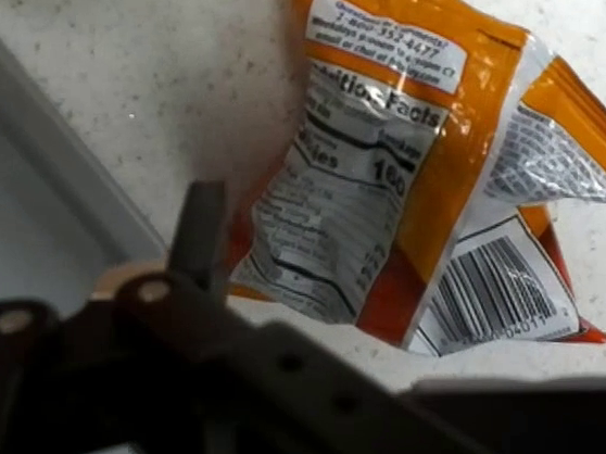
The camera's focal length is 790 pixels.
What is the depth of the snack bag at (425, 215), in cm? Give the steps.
Physical size ≈ 9.0 cm
Endpoints: (385, 340), (490, 16)
Size in the image = sqrt((490 - 385)^2 + (340 - 16)^2) = 341 px
Depth = focal length * physical size / size in the image = 790 * 9.0 / 341 = 20.9 cm
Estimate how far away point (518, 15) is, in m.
0.25
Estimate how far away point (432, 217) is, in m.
0.19
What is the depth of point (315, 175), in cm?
20.5
